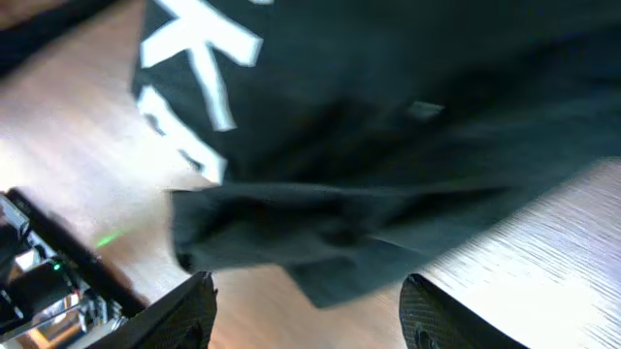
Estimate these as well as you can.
Prompt: Please tell me the depth of the green light at [57, 267] as seen from the camera. (Unit: m)
Response: Approx. 0.473 m.

Prompt: Compute the depth of the spot at pixel [502, 232] in camera coordinates. (Unit: m)
Response: Approx. 0.173 m.

Prompt: Tell me which of the spot at pixel [222, 95] and the spot at pixel [35, 192] sits nearer to the lens.
Response: The spot at pixel [222, 95].

Prompt: Need depth of the spot at pixel [185, 333] from the camera. (Unit: m)
Response: Approx. 0.074 m.

Prompt: Find the distance between the green light at [57, 267] and the spot at pixel [222, 95]. (Unit: m)
Response: Approx. 0.481 m.

Prompt: Find the depth of the spot at pixel [577, 160]. (Unit: m)
Response: Approx. 0.136 m.

Prompt: The spot at pixel [451, 112] vs the spot at pixel [134, 34], which is nearer the lens?
Response: The spot at pixel [451, 112].

Prompt: Work out how far the spot at pixel [502, 232] is from the spot at pixel [185, 333]. (Unit: m)
Response: Approx. 0.169 m.

